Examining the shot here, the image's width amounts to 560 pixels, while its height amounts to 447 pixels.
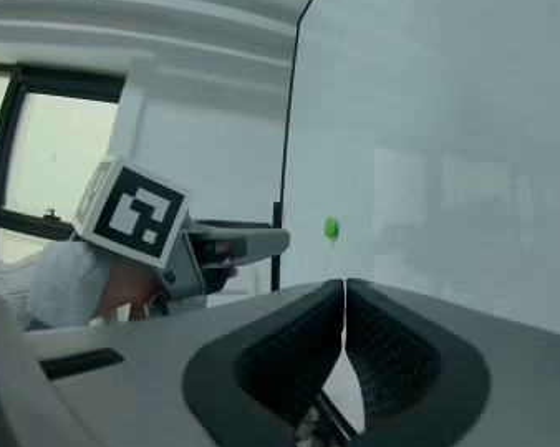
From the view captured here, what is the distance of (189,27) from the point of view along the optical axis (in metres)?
1.072

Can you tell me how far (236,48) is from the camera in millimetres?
1143

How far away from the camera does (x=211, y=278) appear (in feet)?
0.925

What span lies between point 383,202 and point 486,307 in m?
0.141

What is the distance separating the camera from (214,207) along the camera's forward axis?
1208 mm

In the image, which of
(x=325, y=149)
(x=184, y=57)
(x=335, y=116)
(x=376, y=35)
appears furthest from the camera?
(x=184, y=57)

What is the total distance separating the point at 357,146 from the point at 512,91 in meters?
0.203

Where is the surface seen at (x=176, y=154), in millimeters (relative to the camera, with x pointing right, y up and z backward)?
(-495, 299, -1152)

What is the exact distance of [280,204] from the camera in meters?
0.656

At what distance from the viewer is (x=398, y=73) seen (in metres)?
0.206

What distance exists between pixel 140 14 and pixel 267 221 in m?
1.267

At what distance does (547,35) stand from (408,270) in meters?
0.214

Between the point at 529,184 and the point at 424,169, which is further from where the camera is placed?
the point at 424,169

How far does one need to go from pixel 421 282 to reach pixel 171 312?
0.216m

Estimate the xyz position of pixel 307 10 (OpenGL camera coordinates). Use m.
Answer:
(0.047, 0.598, -0.546)

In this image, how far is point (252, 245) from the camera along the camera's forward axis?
0.256 meters

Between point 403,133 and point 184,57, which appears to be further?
point 184,57

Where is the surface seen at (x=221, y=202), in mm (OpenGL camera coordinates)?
(-278, 91, -1212)

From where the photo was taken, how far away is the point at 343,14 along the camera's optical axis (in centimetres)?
32.7

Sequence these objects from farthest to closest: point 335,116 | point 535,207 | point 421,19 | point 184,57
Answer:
point 184,57 → point 335,116 → point 421,19 → point 535,207

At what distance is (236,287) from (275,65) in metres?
1.160

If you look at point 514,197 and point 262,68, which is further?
point 262,68

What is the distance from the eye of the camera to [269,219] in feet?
4.144
